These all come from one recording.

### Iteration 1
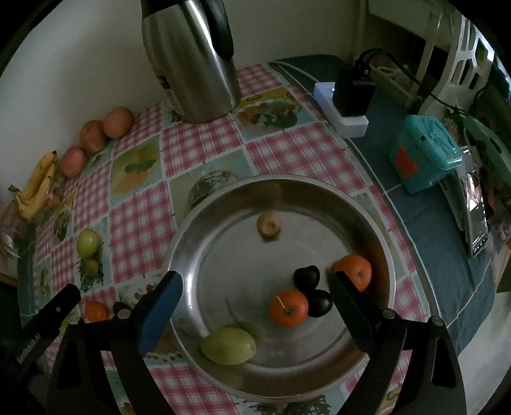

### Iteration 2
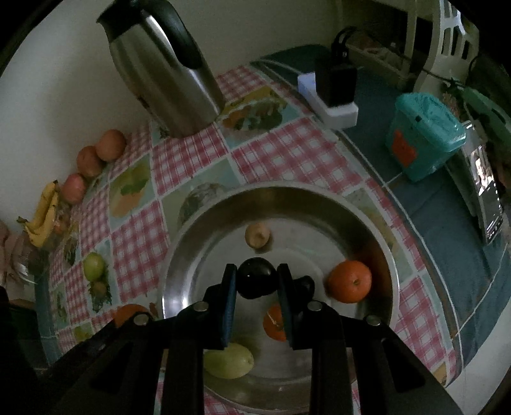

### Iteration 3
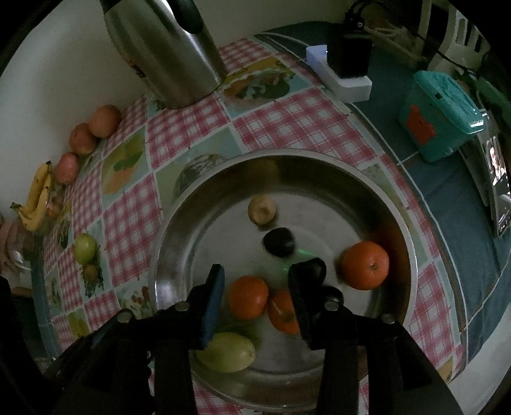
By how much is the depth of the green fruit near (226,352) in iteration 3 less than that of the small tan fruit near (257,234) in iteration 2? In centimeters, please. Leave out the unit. 5.8
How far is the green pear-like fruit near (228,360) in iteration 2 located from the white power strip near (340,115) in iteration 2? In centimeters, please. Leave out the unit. 29.9
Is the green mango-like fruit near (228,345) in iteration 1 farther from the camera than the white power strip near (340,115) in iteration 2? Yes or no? No
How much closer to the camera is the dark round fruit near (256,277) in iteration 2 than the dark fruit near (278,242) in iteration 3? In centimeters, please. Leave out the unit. 4.3
